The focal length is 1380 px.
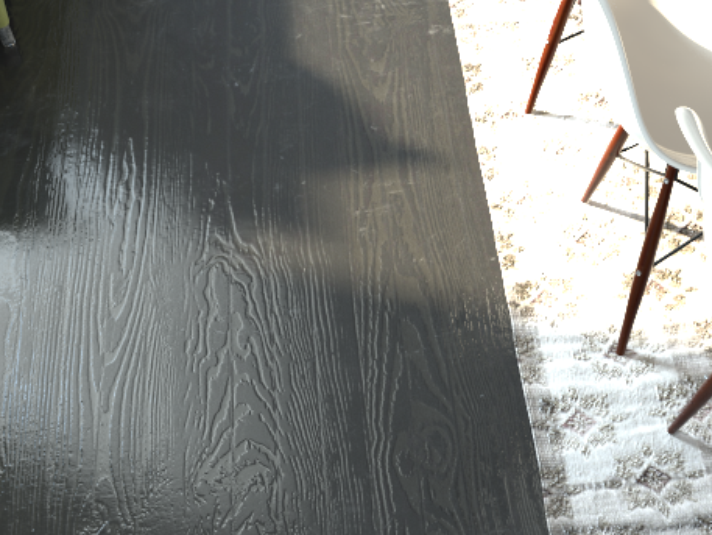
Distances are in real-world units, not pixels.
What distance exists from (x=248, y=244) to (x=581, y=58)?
84cm

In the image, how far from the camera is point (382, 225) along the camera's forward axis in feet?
8.74

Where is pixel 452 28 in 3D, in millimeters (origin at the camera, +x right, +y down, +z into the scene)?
(215, -528, 3071)

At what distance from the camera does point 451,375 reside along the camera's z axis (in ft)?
7.84

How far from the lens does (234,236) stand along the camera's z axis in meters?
2.69

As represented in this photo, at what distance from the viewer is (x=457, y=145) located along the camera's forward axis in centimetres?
280

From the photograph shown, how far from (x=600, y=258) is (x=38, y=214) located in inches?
43.8

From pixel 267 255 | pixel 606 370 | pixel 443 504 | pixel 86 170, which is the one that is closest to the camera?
pixel 443 504

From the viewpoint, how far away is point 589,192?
260 cm

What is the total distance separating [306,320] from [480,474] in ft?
1.54

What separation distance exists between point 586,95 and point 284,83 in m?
0.65

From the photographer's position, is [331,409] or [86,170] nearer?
[331,409]

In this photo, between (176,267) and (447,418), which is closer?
(447,418)

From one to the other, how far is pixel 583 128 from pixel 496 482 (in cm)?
88

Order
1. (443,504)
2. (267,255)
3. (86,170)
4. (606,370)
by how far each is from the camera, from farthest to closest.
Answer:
(86,170)
(267,255)
(606,370)
(443,504)

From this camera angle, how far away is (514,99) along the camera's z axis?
113 inches

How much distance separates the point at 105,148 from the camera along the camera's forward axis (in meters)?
2.91

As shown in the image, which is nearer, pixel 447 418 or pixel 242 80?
pixel 447 418

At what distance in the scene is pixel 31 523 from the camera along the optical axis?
2.27 metres

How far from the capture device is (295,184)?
9.09 feet

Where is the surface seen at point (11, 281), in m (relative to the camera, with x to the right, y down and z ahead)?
(-0.65, 0.03, 2.67)

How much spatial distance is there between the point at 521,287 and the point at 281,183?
1.85 ft

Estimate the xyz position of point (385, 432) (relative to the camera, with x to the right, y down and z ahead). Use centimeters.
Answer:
(5, 28, 232)
